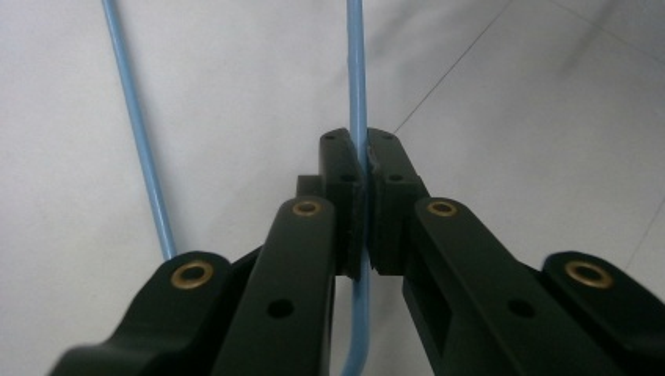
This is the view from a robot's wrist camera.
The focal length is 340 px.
In camera coordinates, the spot at 262,185 has a depth of 5.0in.
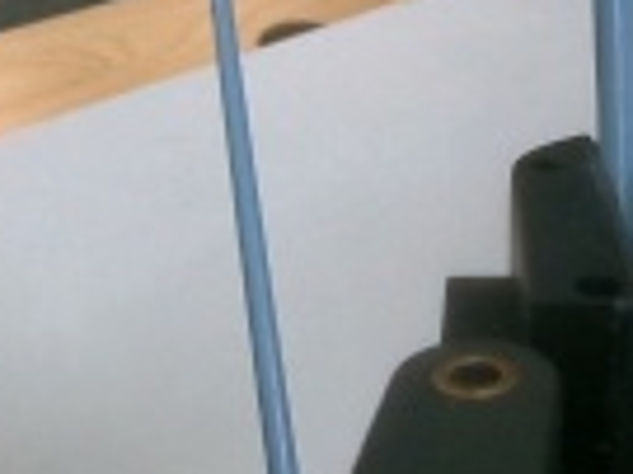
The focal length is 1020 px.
In camera coordinates, the spot at 16,16 has a depth of 68.6in.
